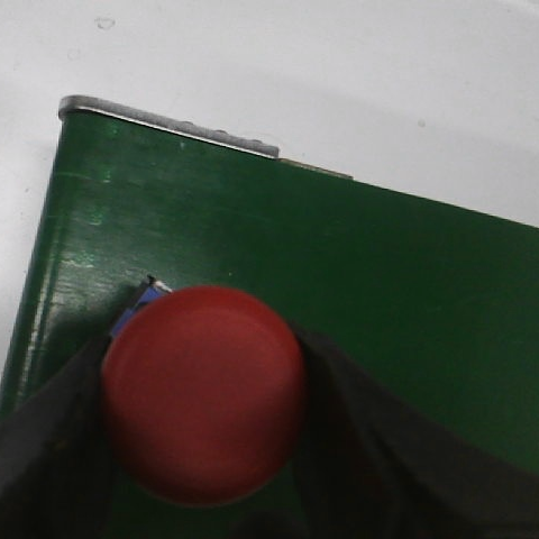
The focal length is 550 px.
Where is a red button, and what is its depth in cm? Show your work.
Pixel: (203, 371)
Edges: (203, 286), (203, 504)
Size in pixels = 504 - 286 = 218 px
Physical size ≈ 4.0 cm
Depth = focal length * physical size / size in pixels = 550 * 4.0 / 218 = 10.1 cm
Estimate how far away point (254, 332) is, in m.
0.107
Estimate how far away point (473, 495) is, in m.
0.064
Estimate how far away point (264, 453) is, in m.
0.102
